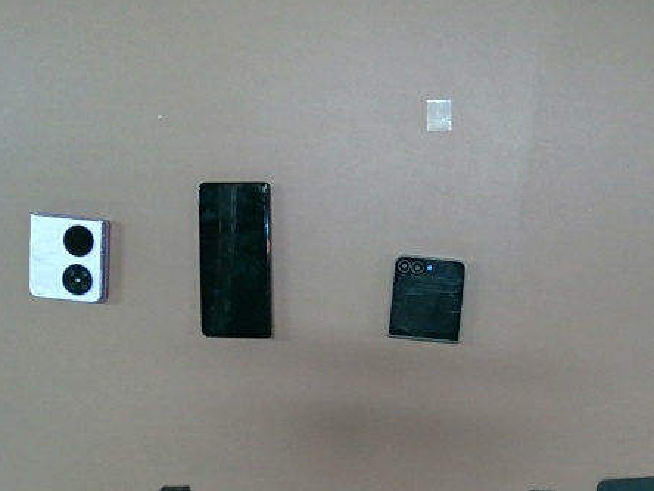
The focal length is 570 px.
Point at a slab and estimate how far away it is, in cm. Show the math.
Location: (237, 260)
Opposite edges: (235, 183), (235, 336)
Span in the image = 336 - 183 = 153 px
True span ~ 15.5 cm
Distance = focal length * true span / span in the image = 570 * 15.5 / 153 = 57.7 cm
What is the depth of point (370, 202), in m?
0.569
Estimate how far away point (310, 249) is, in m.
0.577
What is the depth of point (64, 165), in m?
0.575
